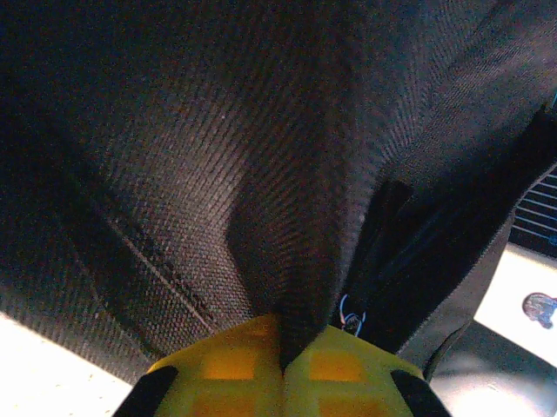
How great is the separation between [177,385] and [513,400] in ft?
2.59

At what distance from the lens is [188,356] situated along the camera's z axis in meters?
0.07

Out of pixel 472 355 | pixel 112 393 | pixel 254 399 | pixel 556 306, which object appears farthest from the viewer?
pixel 472 355

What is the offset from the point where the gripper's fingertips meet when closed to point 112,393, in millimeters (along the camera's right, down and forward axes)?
(-79, 53, 64)

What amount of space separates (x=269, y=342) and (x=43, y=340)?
0.340 ft

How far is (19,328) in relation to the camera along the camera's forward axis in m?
0.12

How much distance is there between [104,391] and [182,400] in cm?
12.9

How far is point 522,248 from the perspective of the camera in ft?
1.60

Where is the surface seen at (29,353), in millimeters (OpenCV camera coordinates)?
(-92, 54, 124)

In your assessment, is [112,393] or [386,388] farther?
[112,393]

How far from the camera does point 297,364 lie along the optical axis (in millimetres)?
65

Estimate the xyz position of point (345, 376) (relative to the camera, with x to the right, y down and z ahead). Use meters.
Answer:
(0.014, 0.034, 0.069)

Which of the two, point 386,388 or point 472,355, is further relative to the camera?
point 472,355

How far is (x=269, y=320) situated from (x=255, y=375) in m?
0.02

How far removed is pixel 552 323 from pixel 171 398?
0.54 meters

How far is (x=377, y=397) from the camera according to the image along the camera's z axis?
2.21 inches

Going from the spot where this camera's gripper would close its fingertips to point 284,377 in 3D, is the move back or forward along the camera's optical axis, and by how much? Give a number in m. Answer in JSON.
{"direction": "back", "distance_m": 0.032}

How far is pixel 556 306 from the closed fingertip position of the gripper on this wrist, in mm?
495

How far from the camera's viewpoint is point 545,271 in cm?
44.0

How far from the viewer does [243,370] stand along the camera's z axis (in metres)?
0.07

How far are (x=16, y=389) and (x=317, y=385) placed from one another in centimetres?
13.0

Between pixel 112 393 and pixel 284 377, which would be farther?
pixel 112 393

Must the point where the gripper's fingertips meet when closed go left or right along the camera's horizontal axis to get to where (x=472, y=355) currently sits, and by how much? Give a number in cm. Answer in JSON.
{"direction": "right", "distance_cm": 38.6}

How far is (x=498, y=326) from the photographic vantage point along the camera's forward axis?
0.47 metres

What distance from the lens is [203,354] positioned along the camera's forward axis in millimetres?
68

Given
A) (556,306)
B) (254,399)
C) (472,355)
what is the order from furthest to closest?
(472,355) > (556,306) > (254,399)

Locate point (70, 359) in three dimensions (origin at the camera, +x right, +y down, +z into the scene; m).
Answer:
(-0.085, 0.062, 0.136)
